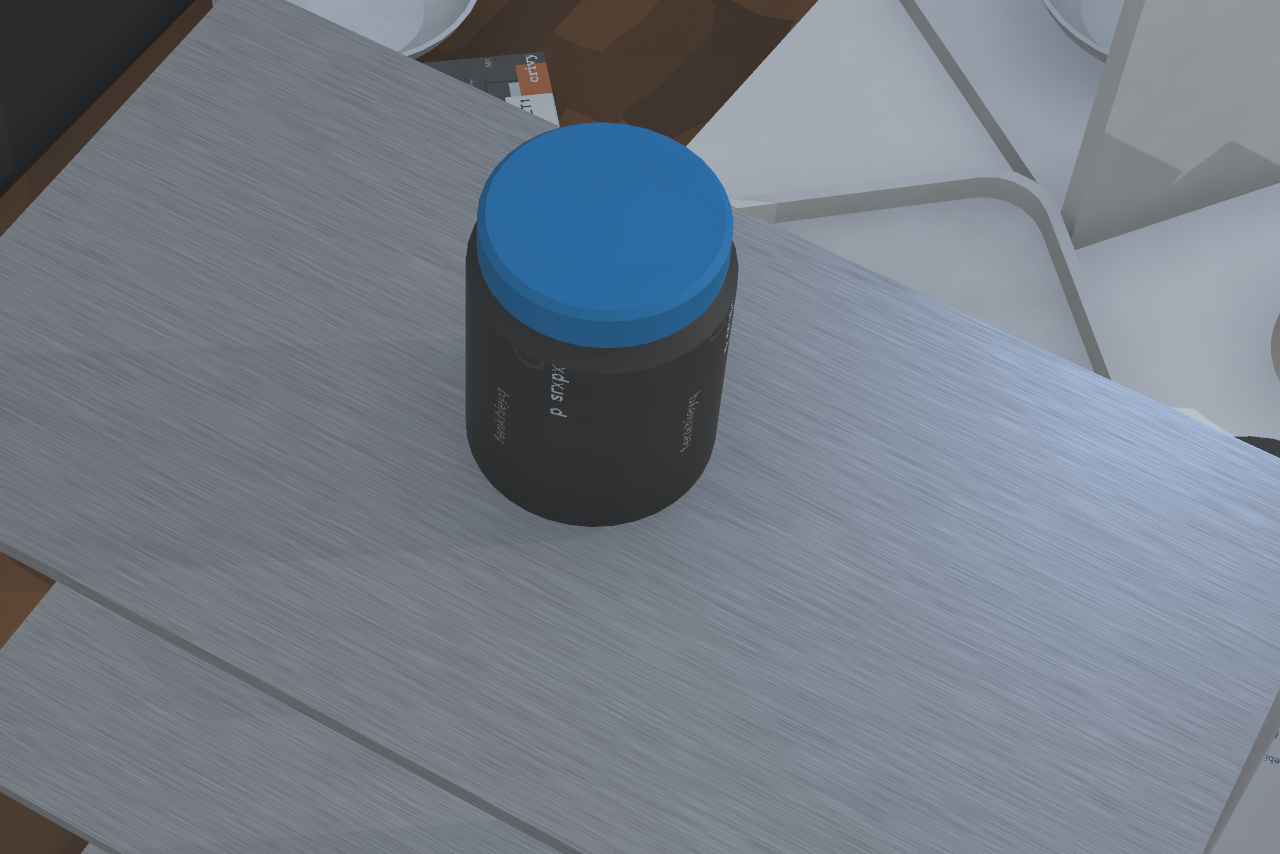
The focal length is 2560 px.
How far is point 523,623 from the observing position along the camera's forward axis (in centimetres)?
69.0

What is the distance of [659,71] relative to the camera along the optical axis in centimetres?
130.1

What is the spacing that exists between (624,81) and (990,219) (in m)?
0.199

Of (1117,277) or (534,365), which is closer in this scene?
(534,365)

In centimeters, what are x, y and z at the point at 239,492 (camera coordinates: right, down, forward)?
(-11.1, 1.8, 70.9)

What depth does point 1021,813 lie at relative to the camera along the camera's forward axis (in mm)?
666

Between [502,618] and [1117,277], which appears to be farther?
[1117,277]

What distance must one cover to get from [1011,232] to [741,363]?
0.532m

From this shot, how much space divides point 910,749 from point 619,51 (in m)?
0.695

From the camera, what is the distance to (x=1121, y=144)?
1188 mm

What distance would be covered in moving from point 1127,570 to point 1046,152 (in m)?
0.586

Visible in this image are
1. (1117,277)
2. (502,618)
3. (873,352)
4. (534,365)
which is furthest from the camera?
(1117,277)

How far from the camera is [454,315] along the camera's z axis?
2.453ft

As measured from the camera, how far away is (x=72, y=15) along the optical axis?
1.227 meters

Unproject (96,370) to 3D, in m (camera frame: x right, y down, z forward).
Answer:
(-0.155, -0.016, 0.729)

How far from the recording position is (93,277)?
0.748 m

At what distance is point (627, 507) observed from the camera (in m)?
0.696
